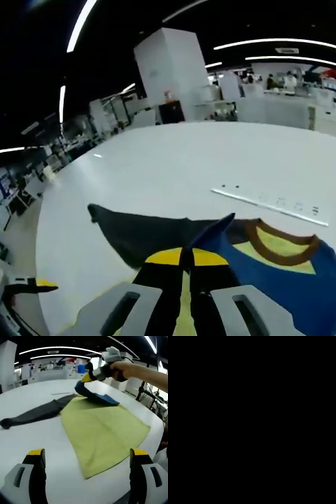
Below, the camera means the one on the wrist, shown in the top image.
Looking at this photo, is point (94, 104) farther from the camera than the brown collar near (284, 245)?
yes
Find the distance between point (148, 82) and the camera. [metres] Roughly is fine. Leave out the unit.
2.98
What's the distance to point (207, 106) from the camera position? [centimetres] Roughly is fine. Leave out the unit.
277
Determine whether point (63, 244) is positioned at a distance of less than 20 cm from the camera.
no
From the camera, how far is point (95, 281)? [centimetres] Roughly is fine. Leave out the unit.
20
